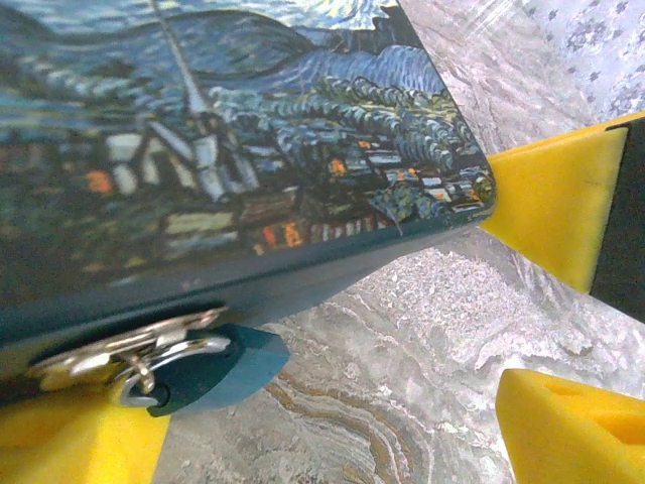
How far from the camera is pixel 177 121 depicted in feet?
0.168

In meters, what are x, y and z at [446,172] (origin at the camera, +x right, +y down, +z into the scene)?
(0.025, -0.015, 0.084)

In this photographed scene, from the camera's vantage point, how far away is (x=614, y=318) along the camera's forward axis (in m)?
0.281

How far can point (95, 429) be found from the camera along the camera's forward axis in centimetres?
6.6

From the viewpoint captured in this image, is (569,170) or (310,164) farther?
(569,170)

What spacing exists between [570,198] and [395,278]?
9.5 centimetres

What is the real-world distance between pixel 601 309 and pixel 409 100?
0.882 ft

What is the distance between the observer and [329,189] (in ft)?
0.202

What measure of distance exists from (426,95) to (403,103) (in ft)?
0.038

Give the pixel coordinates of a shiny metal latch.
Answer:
(121, 351)

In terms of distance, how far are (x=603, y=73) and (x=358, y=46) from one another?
64.3 centimetres

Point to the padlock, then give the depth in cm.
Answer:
(207,368), 7.8 cm

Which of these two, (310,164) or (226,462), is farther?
(226,462)

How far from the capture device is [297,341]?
0.133m

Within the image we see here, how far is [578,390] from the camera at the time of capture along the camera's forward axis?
0.077m

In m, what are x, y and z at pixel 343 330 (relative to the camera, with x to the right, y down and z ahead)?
(0.006, 0.032, 0.146)

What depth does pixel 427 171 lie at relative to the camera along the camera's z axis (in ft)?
0.260

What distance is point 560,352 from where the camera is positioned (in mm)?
222

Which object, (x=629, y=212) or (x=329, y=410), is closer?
(x=629, y=212)
